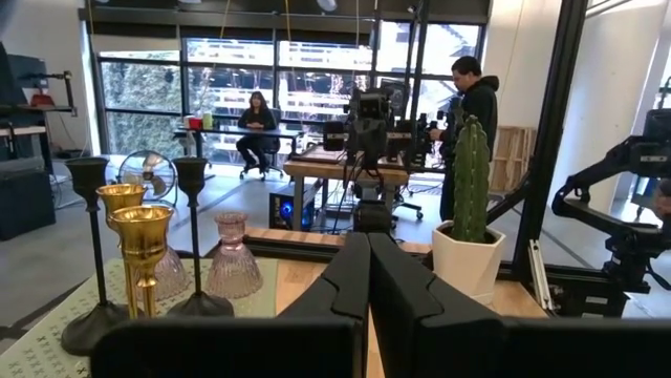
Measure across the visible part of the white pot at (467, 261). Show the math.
Actual span ≈ 13.1 cm
Edge pixels: (433, 256), (498, 268)
Span in the image = √((498 - 433)² + (268 - 256)²) = 66 px
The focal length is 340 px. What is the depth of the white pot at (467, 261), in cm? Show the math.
Depth = focal length × actual span / span in the image = 340 × 13.1 / 66 = 67.5 cm
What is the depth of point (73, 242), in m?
2.84
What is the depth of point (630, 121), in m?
3.79
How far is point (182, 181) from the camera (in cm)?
32.6
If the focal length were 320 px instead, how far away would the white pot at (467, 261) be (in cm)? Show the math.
Depth = focal length × actual span / span in the image = 320 × 13.1 / 66 = 63.5 cm
